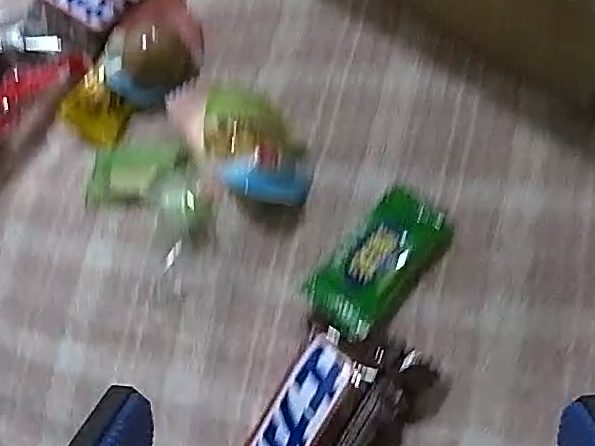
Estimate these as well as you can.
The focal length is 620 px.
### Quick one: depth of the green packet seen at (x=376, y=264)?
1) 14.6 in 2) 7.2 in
2)

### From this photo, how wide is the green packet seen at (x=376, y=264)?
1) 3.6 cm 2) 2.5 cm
2)

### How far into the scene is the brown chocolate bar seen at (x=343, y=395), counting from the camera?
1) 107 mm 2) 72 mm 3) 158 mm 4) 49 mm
3)

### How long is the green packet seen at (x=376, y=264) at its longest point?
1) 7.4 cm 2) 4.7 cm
2)

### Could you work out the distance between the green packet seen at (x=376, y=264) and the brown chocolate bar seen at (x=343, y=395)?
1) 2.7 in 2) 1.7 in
2)

